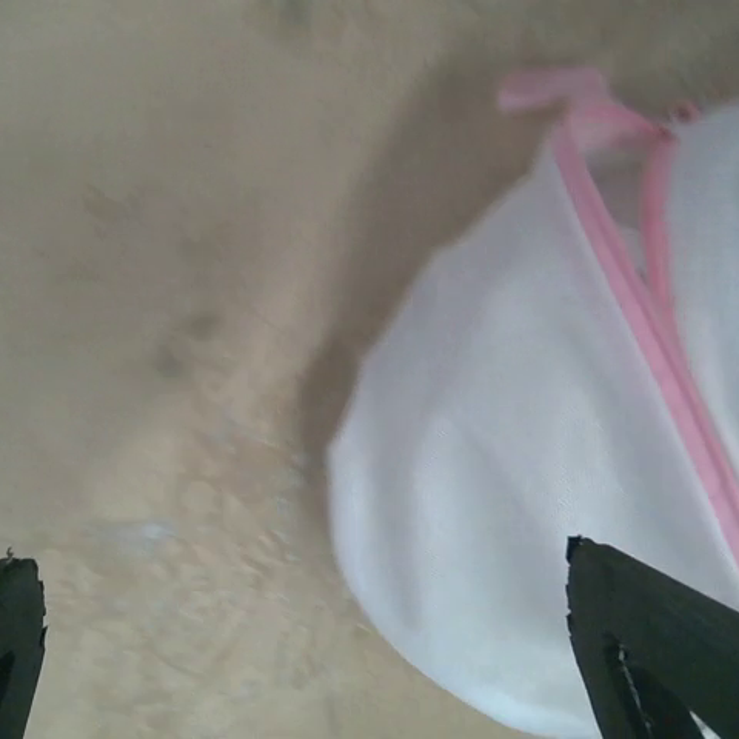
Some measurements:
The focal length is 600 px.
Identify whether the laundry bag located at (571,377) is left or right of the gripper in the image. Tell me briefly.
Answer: Right, as far as I can tell.
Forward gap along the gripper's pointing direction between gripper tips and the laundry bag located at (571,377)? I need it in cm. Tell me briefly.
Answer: Around 5.6 centimetres forward.
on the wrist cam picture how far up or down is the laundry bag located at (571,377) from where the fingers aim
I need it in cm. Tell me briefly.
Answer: A correction of 1.0 centimetres up.
